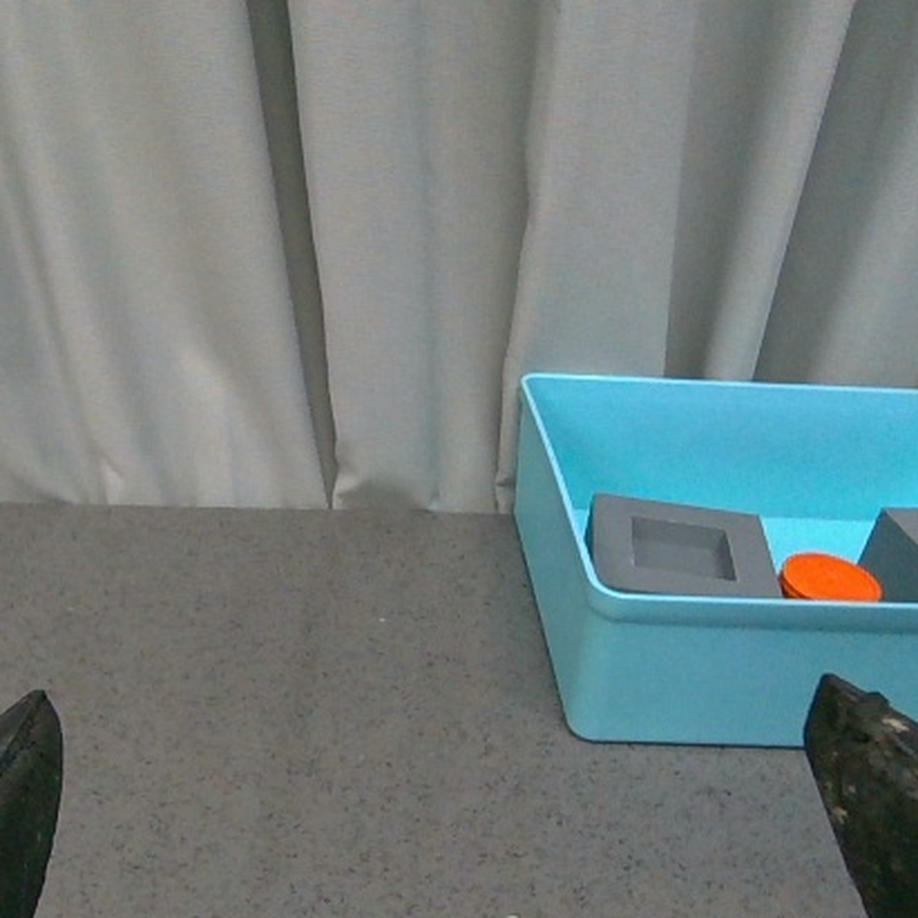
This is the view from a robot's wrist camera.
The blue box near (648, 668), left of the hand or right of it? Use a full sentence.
The lateral correction needed for the blue box near (648, 668) is to the right.
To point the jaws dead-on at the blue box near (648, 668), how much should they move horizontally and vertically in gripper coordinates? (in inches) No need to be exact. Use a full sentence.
The in-plane displacement from the gripper axis to the blue box near (648, 668) amounts to 5 inches right and 8 inches down.
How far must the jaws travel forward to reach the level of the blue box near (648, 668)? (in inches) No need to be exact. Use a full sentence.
The forward offset of the blue box near (648, 668) from the gripper's fingertips along the tool axis is 10 inches.
